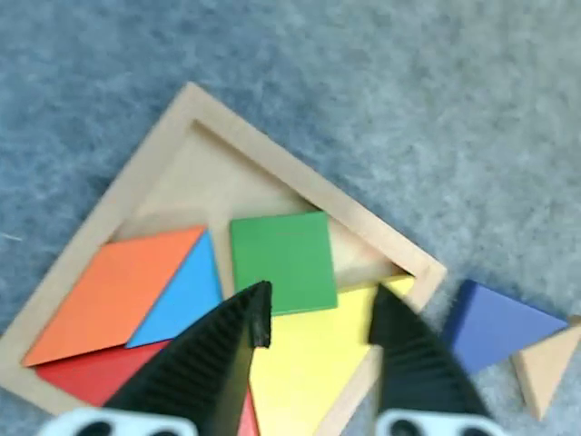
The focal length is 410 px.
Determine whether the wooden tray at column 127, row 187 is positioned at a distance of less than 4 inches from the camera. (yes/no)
No.
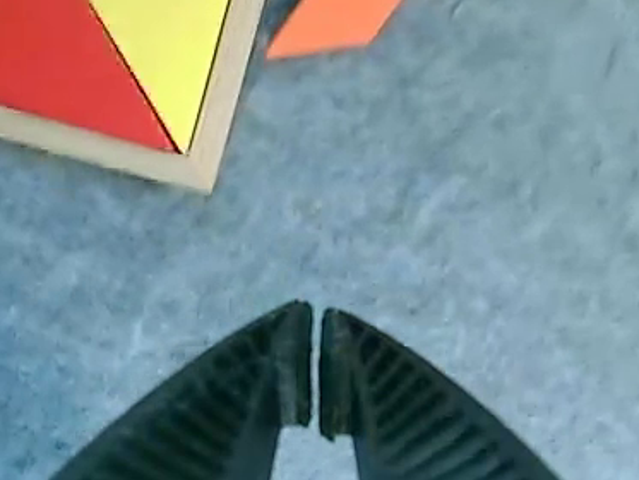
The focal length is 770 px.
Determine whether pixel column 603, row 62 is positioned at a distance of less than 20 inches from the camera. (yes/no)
Yes.
